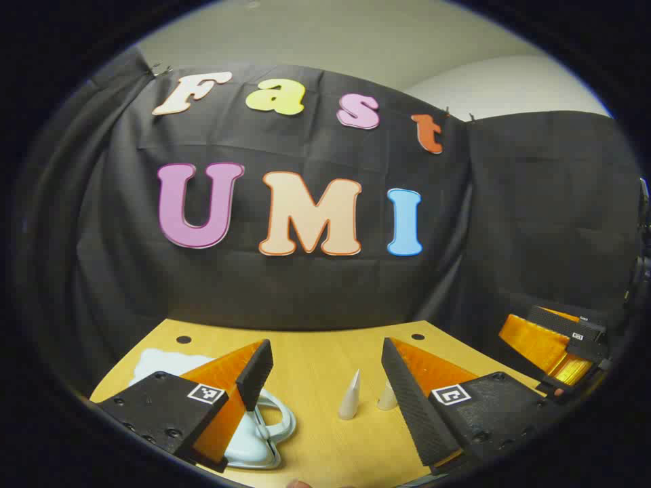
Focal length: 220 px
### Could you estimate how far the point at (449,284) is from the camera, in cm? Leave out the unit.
79.2

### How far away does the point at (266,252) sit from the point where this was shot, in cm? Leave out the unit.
64.4

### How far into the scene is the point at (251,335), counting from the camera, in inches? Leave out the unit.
26.5

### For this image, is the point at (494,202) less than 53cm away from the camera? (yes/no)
No

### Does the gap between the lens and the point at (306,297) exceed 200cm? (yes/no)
No

